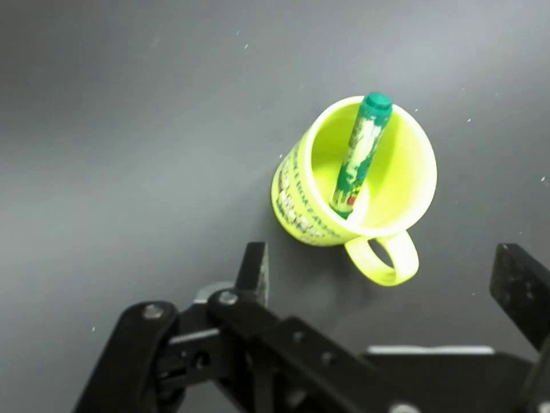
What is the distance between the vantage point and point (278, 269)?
1.044 ft

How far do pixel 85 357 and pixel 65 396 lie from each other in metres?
0.025

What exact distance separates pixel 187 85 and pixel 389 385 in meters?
0.295

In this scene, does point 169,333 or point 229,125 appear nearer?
point 169,333

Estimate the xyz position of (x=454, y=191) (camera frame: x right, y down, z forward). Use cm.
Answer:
(16.1, -1.4, 36.6)

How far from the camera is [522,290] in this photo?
5.26 inches

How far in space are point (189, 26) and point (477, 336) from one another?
347mm

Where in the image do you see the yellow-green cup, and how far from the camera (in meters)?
[294,193], 0.263 meters

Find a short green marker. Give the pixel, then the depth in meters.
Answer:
(362, 148), 0.246 meters

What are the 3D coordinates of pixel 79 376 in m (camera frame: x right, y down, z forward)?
(-0.125, 0.109, 0.279)

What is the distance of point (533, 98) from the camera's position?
0.406 meters

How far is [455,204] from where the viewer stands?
36.4 centimetres

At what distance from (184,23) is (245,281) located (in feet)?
0.892

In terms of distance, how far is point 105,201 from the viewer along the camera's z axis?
0.300 meters

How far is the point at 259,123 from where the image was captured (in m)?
0.335

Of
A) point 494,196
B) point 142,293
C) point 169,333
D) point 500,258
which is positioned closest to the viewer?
point 169,333

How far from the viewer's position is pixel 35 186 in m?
0.292

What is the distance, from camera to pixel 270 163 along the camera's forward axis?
331 millimetres

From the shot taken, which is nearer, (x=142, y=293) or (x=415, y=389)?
(x=415, y=389)
